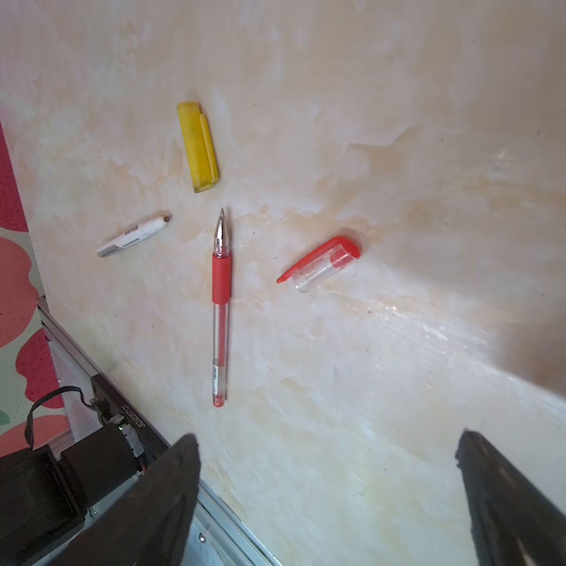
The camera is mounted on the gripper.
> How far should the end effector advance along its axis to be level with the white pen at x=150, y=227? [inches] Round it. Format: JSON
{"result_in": 6}
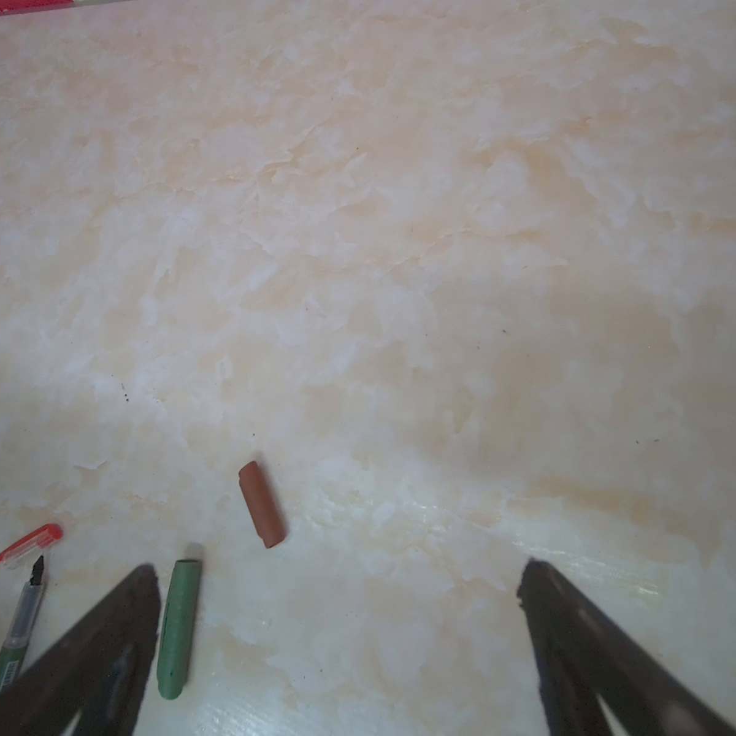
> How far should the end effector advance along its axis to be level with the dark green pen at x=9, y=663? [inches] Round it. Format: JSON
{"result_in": 3}
